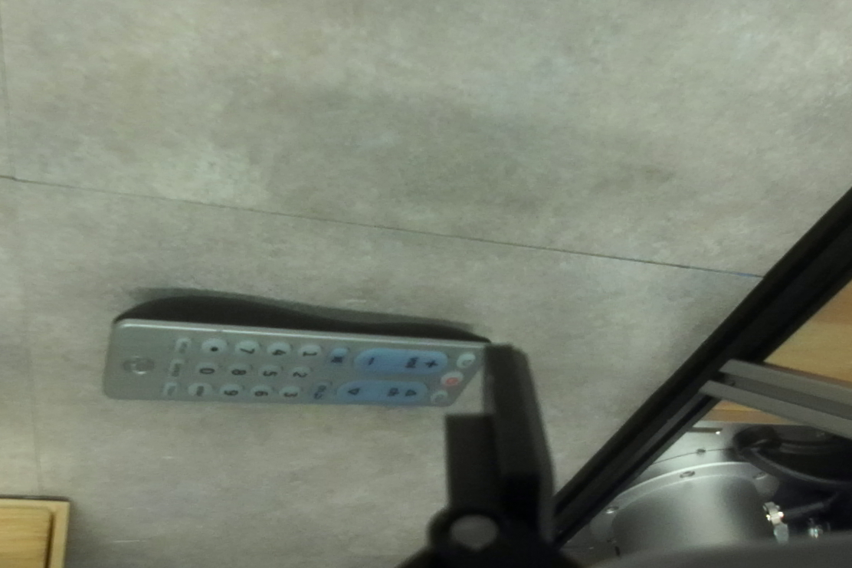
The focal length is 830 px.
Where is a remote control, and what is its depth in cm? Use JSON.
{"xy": [202, 348], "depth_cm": 30.3}
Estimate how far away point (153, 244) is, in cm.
29.3
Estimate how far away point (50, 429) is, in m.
0.379
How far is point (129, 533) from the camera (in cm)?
47.9
